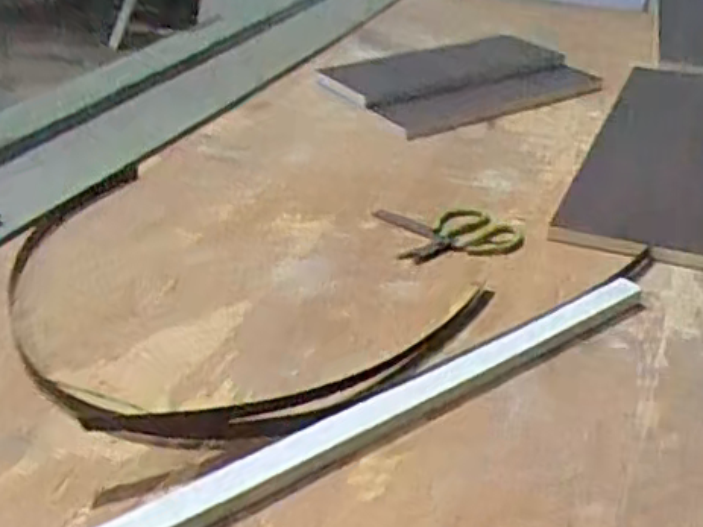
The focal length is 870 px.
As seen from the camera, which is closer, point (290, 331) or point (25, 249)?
point (290, 331)

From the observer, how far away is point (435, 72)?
1509mm

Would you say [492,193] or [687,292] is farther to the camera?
[492,193]

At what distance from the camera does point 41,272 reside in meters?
1.00

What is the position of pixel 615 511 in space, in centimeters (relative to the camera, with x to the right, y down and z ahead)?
(21.6, 20.3, 70.6)

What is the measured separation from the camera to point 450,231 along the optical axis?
110.5 cm

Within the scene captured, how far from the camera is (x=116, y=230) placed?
1087 millimetres

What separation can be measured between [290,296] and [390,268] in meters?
0.13

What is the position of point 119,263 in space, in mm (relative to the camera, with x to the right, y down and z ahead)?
(-270, 0, 1028)

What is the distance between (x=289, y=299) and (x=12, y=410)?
12.15 inches

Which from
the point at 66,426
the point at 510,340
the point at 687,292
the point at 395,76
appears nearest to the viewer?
the point at 66,426

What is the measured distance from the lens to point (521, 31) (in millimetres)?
1902

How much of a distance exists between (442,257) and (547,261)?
132mm

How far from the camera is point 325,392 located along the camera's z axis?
80.6 cm

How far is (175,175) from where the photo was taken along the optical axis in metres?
1.22

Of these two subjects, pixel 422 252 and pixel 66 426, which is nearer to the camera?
pixel 66 426

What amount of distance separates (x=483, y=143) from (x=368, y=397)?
2.031 ft

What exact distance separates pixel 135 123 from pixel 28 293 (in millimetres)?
433

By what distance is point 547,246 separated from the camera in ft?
3.53

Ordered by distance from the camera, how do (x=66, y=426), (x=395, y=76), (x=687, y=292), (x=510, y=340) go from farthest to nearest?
1. (x=395, y=76)
2. (x=687, y=292)
3. (x=510, y=340)
4. (x=66, y=426)

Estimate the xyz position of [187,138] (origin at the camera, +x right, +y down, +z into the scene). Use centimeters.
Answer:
(-24.6, -18.7, 132.4)

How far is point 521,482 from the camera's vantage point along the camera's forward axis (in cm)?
73.0

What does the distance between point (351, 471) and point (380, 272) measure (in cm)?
34.7
